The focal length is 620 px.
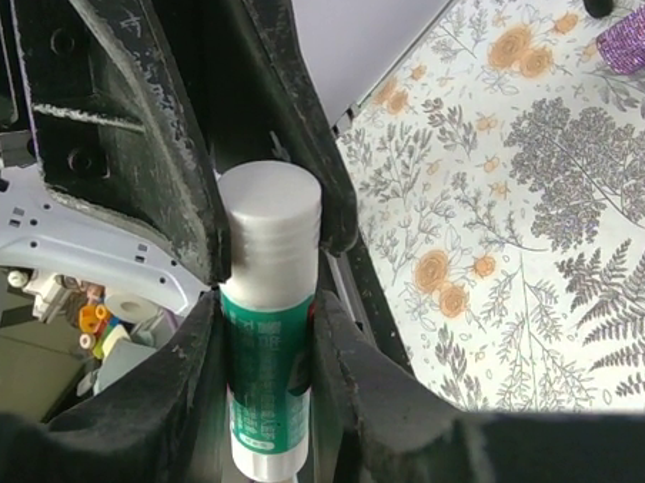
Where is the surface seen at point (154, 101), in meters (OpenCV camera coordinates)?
(-0.032, -0.026, 0.113)

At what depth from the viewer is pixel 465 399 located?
1.586ft

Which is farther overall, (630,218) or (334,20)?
(334,20)

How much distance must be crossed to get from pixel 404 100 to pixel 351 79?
6.03 inches

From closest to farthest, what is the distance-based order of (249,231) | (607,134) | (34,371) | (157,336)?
(249,231) < (607,134) < (157,336) < (34,371)

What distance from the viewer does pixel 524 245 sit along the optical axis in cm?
49.1

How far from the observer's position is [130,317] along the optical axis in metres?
1.005

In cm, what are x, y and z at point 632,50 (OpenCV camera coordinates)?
(21.6, -13.4, 44.3)

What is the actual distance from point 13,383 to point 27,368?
9.4 cm

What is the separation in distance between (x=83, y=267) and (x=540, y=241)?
1.195 feet

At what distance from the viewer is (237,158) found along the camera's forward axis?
153 mm

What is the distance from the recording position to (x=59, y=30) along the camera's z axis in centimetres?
14.5

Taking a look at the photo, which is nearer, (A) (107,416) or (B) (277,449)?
(A) (107,416)

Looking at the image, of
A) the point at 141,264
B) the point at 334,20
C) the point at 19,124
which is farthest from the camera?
the point at 334,20

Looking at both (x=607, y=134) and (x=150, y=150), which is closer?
(x=150, y=150)

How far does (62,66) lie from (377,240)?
19.68 inches

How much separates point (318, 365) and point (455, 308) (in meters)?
0.430

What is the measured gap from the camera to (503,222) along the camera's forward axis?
515 millimetres

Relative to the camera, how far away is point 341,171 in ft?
0.399

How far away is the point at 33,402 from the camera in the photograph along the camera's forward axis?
2.726 meters

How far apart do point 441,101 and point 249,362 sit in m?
0.549

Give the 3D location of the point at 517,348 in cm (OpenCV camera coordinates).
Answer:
(14.1, 7.8, 46.4)

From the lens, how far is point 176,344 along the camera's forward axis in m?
0.103
